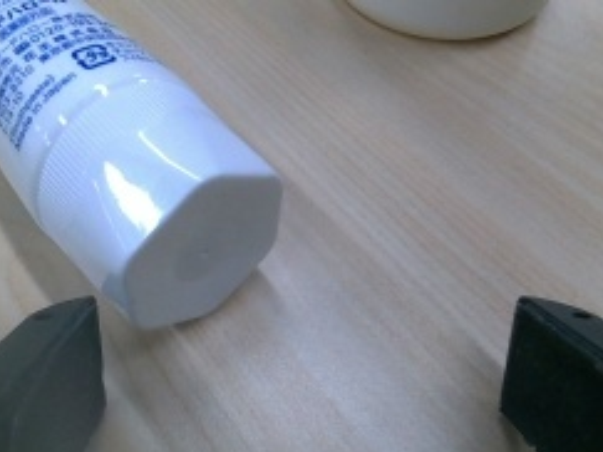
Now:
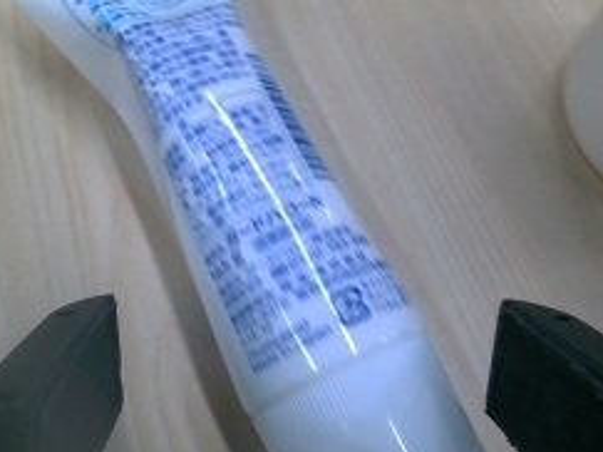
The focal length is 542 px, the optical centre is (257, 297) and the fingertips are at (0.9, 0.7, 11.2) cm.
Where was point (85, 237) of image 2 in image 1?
out of view
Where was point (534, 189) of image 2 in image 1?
[327, 49]
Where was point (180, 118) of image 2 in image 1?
out of view
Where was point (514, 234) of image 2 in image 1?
[317, 84]
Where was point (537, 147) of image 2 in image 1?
[321, 19]
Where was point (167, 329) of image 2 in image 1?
out of view
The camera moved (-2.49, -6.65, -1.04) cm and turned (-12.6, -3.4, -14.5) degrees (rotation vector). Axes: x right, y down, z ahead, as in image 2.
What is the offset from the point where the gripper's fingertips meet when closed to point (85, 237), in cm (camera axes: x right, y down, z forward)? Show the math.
Match in image 1: out of view, so can't triangulate
Depth ≈ 13.7 cm
Right of the camera = (x - centre x) · depth / focal length = (85 - 257) · 13.7 / 542 = -4.3 cm
Down from the camera = (y - centre y) · depth / focal length = (237 - 297) · 13.7 / 542 = -1.5 cm
Offset = (right, down, depth) - fingertips = (-4.3, -1.5, 13.7) - (0.9, 0.7, 11.2) = (-5.2, -2.2, 2.5) cm
If I closed now, would that point be between the fingertips? no
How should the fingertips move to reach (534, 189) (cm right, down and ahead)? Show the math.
Match in image 1: (327, 49)
Lens distortion: small
Without the rotation = (327, 49) rotated by (12.6, 3.4, 14.5) degrees = (458, -82)
Shift in y = -82 - 189 = -271 px
Pixels from centre = -82 - 297 = -379 px
Depth = (focal length · move down - pixels from centre · move ahead) / shift = (542 · (-6.65) - (-379) · (-1.04)) / (-271) = (-3604.3 - 394.16) / (-271) = -3998.46 / (-271) = 14.8 cm
Right of the camera = (x - centre x) · depth / focal length = (534 - 257) · 14.8 / 542 = 7.6 cm
Down from the camera = (y - centre y) · depth / focal length = (189 - 297) · 14.8 / 542 = -2.9 cm
Offset = (right, down, depth) - fingertips = (7.6, -2.9, 14.8) - (0.9, 0.7, 11.2) = (6.7, -3.6, 3.6) cm
If I closed now, would that point be between the fingertips? no
